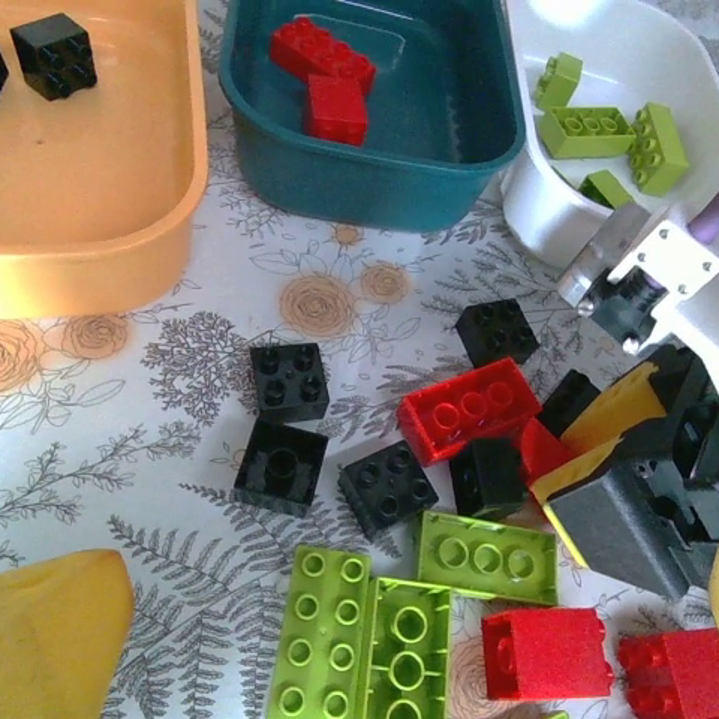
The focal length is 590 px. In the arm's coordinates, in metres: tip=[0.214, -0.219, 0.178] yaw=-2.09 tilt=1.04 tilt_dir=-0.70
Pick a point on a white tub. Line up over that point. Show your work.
White tub: pixel (553, 225)
Where the gripper would land: (302, 662)
Error right in the image: about 0.119 m
Error up in the image: about 0.220 m
Image right, in the arm's axes = (cos(yaw), sin(yaw)) = (cos(-2.09), sin(-2.09)) = (-0.496, -0.868)
Image up, in the arm's axes = (-sin(yaw), cos(yaw)) = (0.868, -0.496)
Move = error right * image right + error up * image up = 0.119 * (-0.496, -0.868) + 0.220 * (0.868, -0.496) = (0.132, -0.212) m
New position = tip + move = (0.214, -0.219) + (0.132, -0.212) = (0.346, -0.431) m
Length of the move = sqrt(0.132^2 + (-0.212)^2) = 0.250 m
Lined up before the move (within 0.02 m)? 0.250 >= 0.02, so no
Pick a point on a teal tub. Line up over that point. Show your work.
Teal tub: pixel (358, 187)
Where the gripper would land: (302, 662)
Error right in the image: about 0.007 m
Error up in the image: about 0.218 m
Image right, in the arm's axes = (cos(yaw), sin(yaw)) = (cos(-2.09), sin(-2.09)) = (-0.496, -0.868)
Image up, in the arm's axes = (-sin(yaw), cos(yaw)) = (0.868, -0.496)
Move = error right * image right + error up * image up = 0.007 * (-0.496, -0.868) + 0.218 * (0.868, -0.496) = (0.186, -0.114) m
New position = tip + move = (0.214, -0.219) + (0.186, -0.114) = (0.400, -0.333) m
Length of the move = sqrt(0.186^2 + (-0.114)^2) = 0.218 m
Lined up before the move (within 0.02 m)? 0.218 >= 0.02, so no
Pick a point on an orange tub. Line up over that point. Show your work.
Orange tub: pixel (74, 225)
Where the gripper would land: (302, 662)
Error right in the image: about -0.129 m
Error up in the image: about 0.192 m
Image right, in the arm's axes = (cos(yaw), sin(yaw)) = (cos(-2.09), sin(-2.09)) = (-0.496, -0.868)
Image up, in the arm's axes = (-sin(yaw), cos(yaw)) = (0.868, -0.496)
Move = error right * image right + error up * image up = -0.129 * (-0.496, -0.868) + 0.192 * (0.868, -0.496) = (0.231, 0.017) m
New position = tip + move = (0.214, -0.219) + (0.231, 0.017) = (0.445, -0.202) m
Length of the move = sqrt(0.231^2 + 0.017^2) = 0.232 m
Lined up before the move (within 0.02 m)? 0.232 >= 0.02, so no
